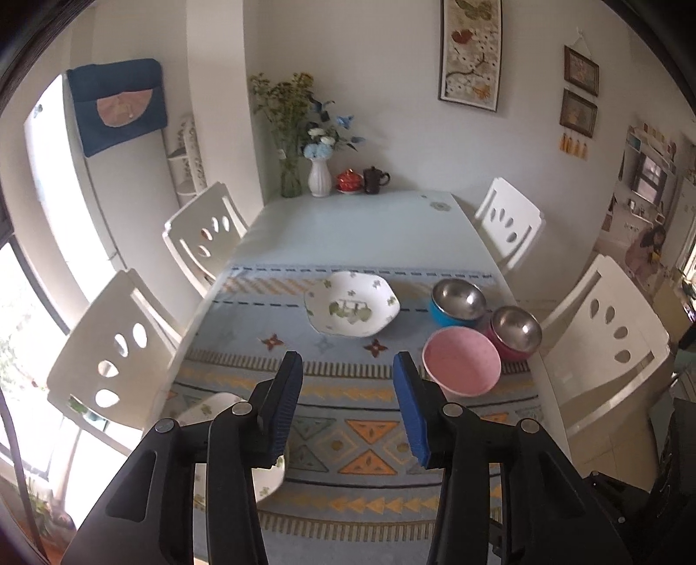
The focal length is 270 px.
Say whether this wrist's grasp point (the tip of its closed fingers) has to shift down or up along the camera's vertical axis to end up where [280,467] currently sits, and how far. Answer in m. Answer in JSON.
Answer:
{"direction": "down", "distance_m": 0.196}

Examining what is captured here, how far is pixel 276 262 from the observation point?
69.2 cm

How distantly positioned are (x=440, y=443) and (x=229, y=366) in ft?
1.54

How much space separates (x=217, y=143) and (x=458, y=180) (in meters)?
1.00

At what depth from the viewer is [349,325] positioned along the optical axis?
52.2 centimetres

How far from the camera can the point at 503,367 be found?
43.3 cm

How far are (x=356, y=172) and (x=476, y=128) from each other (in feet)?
1.81

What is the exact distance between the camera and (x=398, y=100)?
2.718 feet

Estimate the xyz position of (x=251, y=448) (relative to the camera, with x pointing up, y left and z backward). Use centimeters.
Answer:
(-4.6, 2.7, -6.5)

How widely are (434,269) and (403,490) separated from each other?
52.2cm

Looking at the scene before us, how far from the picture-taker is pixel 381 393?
0.42m

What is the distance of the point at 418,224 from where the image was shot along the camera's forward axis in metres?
0.84

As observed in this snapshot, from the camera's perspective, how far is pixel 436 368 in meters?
0.44

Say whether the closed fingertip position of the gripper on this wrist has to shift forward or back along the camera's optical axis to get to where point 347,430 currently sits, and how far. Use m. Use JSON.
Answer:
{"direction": "forward", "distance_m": 0.239}

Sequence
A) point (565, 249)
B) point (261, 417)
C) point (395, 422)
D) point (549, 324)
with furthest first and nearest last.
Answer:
1. point (565, 249)
2. point (549, 324)
3. point (395, 422)
4. point (261, 417)

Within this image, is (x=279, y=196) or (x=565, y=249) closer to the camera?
(x=279, y=196)

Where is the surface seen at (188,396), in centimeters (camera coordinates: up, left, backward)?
(-19.4, 28.6, -40.0)

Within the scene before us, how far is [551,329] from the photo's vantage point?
0.66 metres

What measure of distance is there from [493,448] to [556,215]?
1.53 m

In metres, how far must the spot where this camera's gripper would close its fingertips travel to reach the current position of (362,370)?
0.34

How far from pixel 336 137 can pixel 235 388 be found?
899 mm

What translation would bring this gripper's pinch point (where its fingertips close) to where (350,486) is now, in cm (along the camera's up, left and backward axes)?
(-24.0, -0.8, -17.1)

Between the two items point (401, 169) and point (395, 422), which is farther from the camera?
point (401, 169)

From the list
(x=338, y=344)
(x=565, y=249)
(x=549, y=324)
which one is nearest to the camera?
(x=338, y=344)

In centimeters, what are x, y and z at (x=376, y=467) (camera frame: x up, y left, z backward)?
(-25.5, -4.6, -32.2)

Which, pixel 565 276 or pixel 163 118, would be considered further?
pixel 565 276

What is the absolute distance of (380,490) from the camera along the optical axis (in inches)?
11.63
